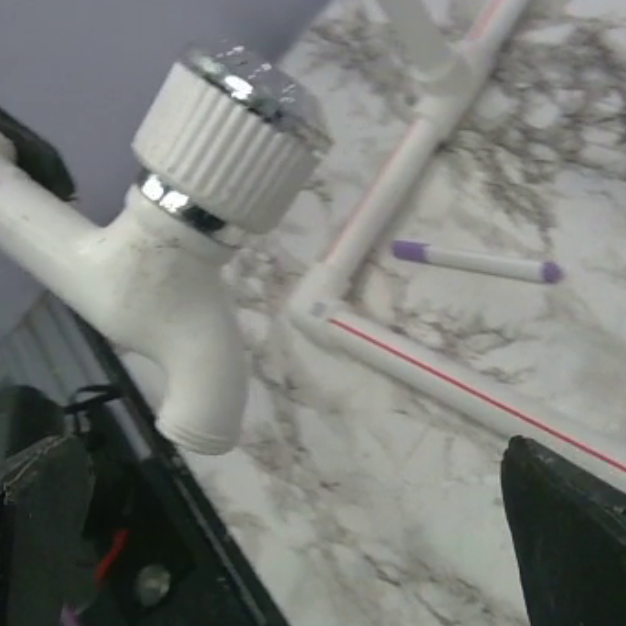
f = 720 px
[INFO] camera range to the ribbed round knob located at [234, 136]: 14.3 cm
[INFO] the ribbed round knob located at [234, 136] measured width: 3.5 cm
